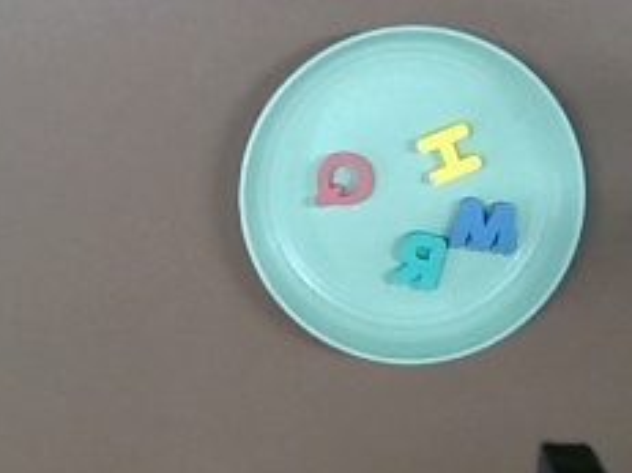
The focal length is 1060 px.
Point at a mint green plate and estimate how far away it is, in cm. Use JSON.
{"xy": [403, 83], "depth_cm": 62.9}
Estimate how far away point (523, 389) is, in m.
0.655
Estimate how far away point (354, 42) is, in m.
0.608
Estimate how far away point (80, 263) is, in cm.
64.7
